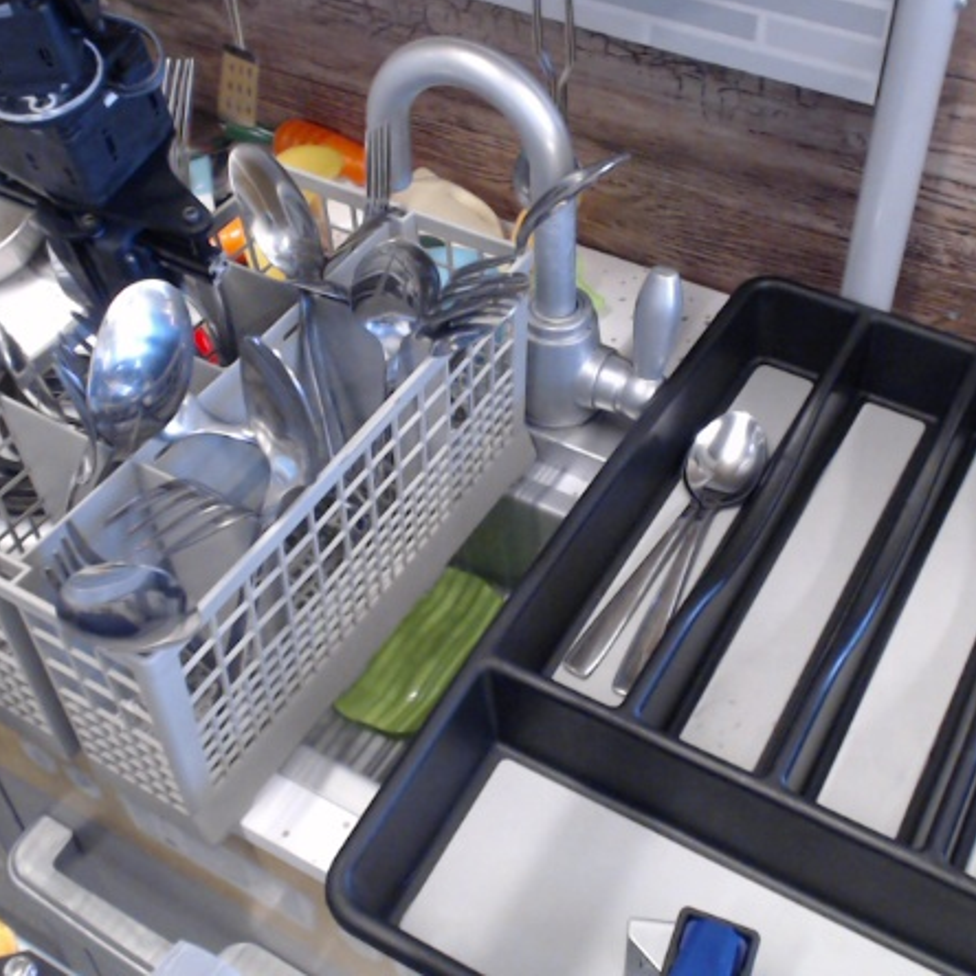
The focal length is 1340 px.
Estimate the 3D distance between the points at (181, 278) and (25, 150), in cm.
8.1
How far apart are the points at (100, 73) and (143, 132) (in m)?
0.038
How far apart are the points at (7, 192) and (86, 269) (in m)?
0.040
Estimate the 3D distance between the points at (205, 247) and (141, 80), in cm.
5.9
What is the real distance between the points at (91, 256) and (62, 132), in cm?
7.5
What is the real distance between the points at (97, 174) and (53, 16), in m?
0.061
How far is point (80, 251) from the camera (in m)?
0.489
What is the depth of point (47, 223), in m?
0.476
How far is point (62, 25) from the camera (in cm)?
41.0
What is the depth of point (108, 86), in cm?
43.8
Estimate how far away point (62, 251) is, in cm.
48.8
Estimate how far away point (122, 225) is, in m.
0.469
